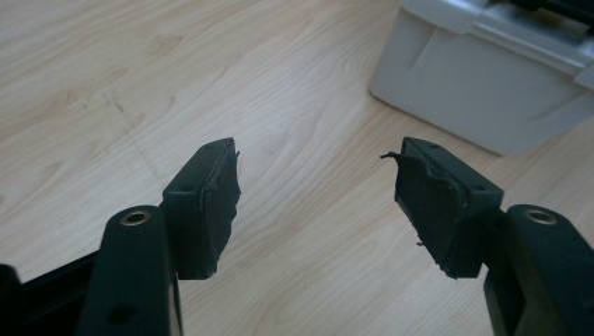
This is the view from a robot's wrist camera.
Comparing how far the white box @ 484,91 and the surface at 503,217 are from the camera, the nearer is the surface at 503,217.
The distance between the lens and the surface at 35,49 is 31 centimeters.
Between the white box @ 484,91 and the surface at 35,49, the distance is 43 centimeters.
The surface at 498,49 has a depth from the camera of 20 centimeters.
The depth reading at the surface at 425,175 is 9 centimeters.
